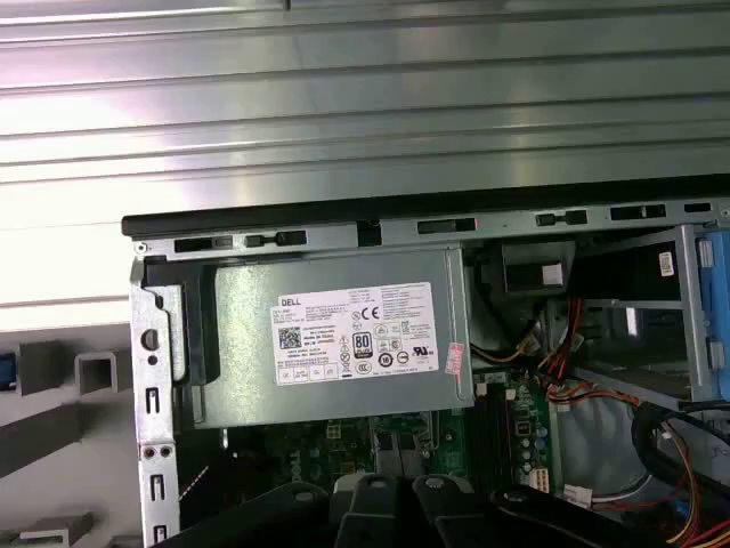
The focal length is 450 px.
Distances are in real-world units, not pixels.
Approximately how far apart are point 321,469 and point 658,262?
0.271m

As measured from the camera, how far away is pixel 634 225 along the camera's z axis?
0.213 m

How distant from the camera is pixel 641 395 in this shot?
0.254 meters

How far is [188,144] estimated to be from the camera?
377 mm

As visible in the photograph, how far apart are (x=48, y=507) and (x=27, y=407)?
0.268ft

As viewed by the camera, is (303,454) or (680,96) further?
(680,96)

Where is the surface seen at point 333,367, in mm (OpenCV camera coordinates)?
(-15, 41, 215)

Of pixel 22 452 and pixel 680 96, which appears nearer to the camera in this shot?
pixel 22 452

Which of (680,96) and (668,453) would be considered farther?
(680,96)

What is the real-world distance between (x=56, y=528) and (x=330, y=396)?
0.280m

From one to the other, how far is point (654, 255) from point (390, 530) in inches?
8.93

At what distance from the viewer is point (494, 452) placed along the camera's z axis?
13.77 inches

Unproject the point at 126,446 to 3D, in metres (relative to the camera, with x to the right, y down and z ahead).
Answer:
(-0.193, 0.135, 0.362)

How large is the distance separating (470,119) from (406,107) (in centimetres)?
5.5

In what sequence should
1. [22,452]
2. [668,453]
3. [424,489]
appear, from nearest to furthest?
[424,489], [22,452], [668,453]

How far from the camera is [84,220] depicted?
0.373 metres

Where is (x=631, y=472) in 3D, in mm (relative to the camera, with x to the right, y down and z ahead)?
(219, 158, 367)

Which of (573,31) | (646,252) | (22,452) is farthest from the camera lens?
(573,31)

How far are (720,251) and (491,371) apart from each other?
185mm

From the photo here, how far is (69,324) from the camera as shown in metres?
0.369

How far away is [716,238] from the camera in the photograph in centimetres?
21.3

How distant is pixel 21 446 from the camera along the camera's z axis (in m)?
0.297

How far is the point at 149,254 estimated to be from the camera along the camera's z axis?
0.205m
